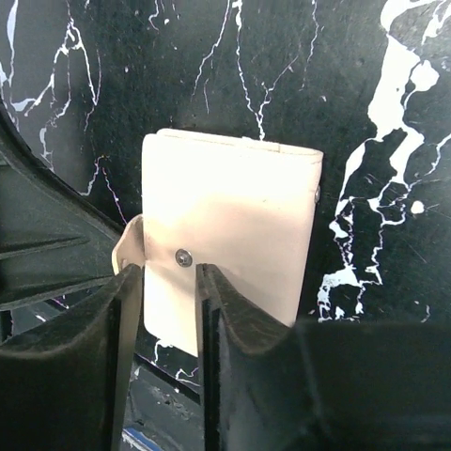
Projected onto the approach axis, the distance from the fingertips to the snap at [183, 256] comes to 0.5 in.
